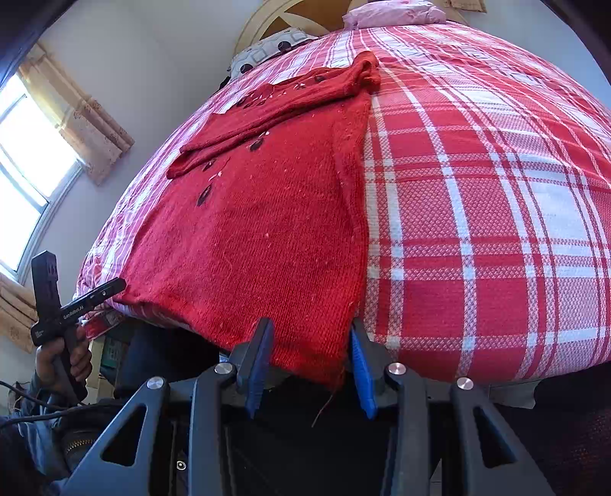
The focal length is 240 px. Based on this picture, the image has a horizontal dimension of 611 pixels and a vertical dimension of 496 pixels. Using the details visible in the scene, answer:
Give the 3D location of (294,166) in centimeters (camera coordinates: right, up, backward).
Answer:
(-1.2, 8.2, -18.9)

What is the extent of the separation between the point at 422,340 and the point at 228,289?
129mm

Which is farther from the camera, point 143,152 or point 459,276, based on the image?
point 143,152

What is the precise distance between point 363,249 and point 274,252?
6.1 centimetres

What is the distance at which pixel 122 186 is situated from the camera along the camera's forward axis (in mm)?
1186

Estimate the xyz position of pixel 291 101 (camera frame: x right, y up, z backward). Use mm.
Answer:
(-24, 233, -281)

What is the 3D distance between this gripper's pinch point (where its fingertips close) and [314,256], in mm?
42

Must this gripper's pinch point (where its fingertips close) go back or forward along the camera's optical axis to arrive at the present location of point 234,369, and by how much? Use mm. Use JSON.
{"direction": "back", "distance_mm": 53}

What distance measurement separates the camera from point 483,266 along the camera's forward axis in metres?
0.10

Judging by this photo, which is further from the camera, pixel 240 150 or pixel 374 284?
pixel 240 150

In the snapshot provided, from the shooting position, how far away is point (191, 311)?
0.548ft

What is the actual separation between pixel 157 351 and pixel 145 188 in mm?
436

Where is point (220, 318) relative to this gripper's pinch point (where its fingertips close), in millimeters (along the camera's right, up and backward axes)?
(-61, -2, -20)

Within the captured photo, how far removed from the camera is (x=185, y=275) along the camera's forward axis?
19.3 cm

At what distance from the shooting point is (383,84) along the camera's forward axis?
0.23m

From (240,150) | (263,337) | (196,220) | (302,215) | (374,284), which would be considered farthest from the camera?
(240,150)

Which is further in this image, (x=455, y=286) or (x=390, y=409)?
(x=455, y=286)

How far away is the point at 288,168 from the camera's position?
19.2 cm

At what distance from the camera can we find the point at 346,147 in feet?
0.52

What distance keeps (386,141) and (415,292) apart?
0.12 metres

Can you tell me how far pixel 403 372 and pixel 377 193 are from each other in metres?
0.12

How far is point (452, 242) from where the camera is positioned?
0.375ft

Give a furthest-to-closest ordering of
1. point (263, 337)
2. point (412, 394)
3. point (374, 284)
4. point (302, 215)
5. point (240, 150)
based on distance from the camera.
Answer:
point (240, 150) > point (302, 215) > point (374, 284) > point (263, 337) > point (412, 394)

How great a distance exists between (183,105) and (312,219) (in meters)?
2.27

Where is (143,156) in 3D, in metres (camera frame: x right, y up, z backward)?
(-1.222, 0.787, -1.296)

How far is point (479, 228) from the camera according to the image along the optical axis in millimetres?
108

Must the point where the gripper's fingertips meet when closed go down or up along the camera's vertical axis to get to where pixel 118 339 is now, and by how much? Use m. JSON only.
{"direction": "down", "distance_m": 0.141}
